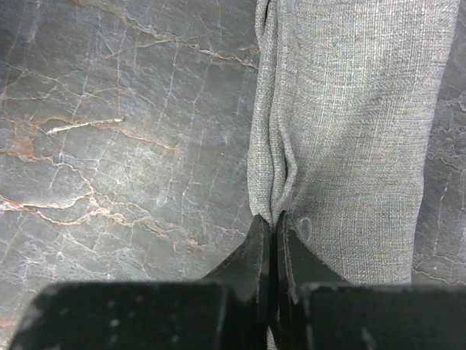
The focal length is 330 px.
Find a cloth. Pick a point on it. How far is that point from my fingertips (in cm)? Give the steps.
Where the fingertips would meet: at (275, 221), depth: about 15.0 cm
Cloth: at (354, 51), depth: about 14.4 cm
Ahead = object depth - fingertip depth = 14.4 - 15.0 = -0.6 cm
Right of the fingertips: about 3.4 cm
Down from the fingertips: about -7.4 cm
Straight-line distance = sqrt(ahead^2 + right^2 + down^2) = sqrt((-0.6)^2 + 3.4^2 + (-7.4)^2) = 8.2 cm
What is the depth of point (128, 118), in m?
0.152
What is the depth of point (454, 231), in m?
0.169
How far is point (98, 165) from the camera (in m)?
0.152
